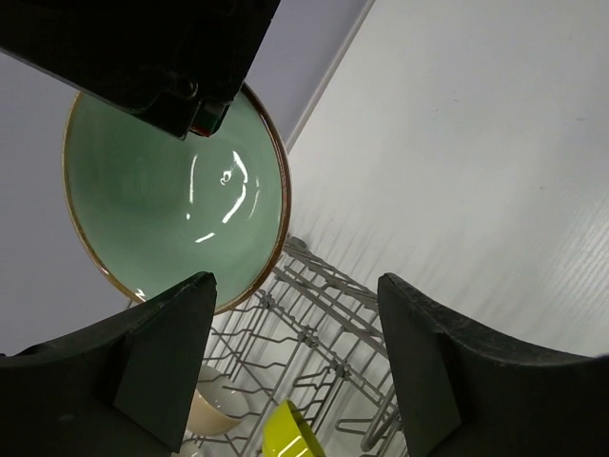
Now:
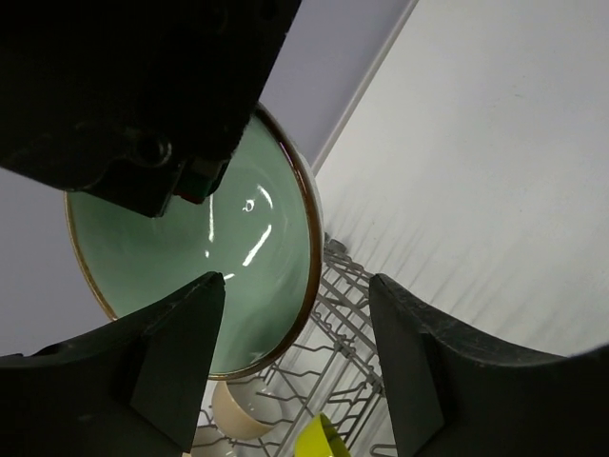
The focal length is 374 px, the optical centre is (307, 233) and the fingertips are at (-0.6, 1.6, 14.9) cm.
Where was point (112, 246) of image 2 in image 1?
[104, 205]
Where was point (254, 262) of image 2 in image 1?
[229, 223]
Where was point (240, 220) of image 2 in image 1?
[217, 188]
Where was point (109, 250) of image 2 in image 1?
[102, 209]
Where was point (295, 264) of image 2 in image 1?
[265, 229]
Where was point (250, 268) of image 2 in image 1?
[226, 227]
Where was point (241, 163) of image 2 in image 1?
[223, 136]
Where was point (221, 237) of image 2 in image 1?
[200, 203]
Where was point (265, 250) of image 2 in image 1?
[238, 215]
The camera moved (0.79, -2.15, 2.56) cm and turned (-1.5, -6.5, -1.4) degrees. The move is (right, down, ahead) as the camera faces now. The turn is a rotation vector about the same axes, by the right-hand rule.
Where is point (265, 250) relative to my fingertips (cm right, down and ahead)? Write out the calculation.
Same point in image 1: (238, 215)
Lens distortion: small
With the camera's turn undone = (238, 215) rotated by (1.5, 6.5, 1.4) degrees = (282, 204)
Disparity in y = 204 − 250 = -46 px
Pixels from centre = 204 − 233 = -29 px
Depth = (focal length × move down − pixels from centre × move ahead) / disparity = (374 × (-2.15) − (-29) × 2.56) / (-46) = (-804.1 − (-74.24)) / (-46) = -729.86 / (-46) = 15.9 cm
Right of the camera = (x − centre x) × depth / focal length = (265 − 307) × 15.9 / 374 = -1.8 cm
Down from the camera = (y − centre y) × depth / focal length = (250 − 233) × 15.9 / 374 = 0.7 cm
Offset = (right, down, depth) − fingertips = (-1.8, 0.7, 15.9) − (-0.6, 1.6, 14.9) = (-1.2, -0.9, 1.0) cm
Would closing now pinch that exact spot? maybe
